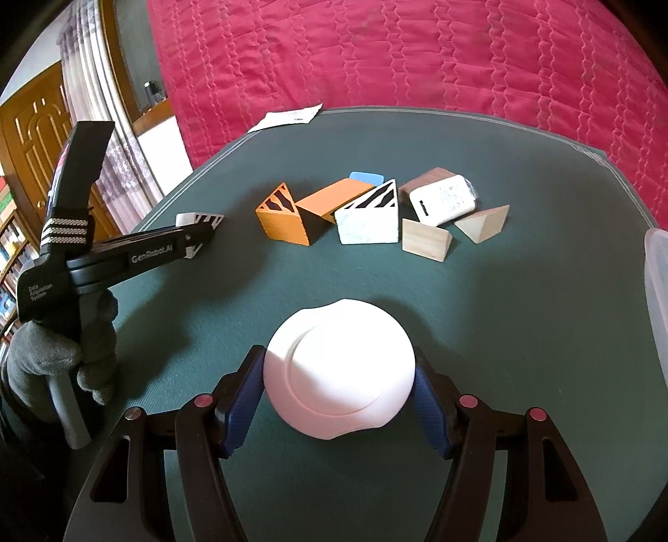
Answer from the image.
Is a striped wedge in the frame? True or false?
Answer: true
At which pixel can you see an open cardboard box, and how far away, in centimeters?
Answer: not in this picture
Locate a plain slab and estimate the distance from the camera (centimeters).
Answer: (x=334, y=198), 17.6 cm
